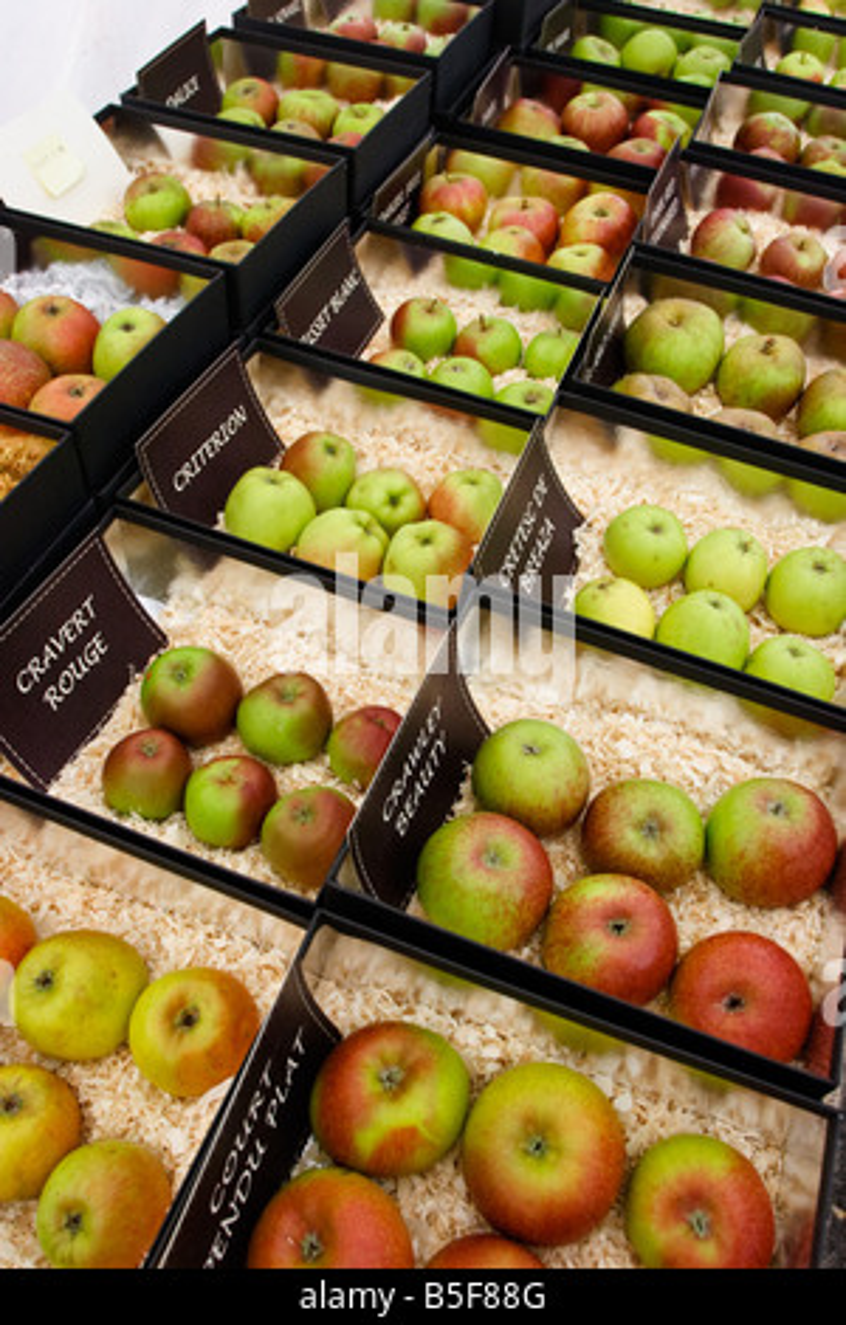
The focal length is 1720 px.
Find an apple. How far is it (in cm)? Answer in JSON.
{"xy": [542, 1154], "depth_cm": 75.5}
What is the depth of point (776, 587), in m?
1.049
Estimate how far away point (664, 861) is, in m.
0.886
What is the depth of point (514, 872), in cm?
85.4
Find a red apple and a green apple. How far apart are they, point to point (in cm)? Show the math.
Red apple: at (331, 1224), depth ≈ 73.7 cm
Green apple: at (102, 1205), depth ≈ 74.8 cm
Difference across the image ≈ 10.0 cm
Depth difference = 74.8 − 73.7 = 1.1 cm
Straight-line distance = √(difference across the image² + depth difference²) = √(10.0² + 1.1²) = 10.1 cm
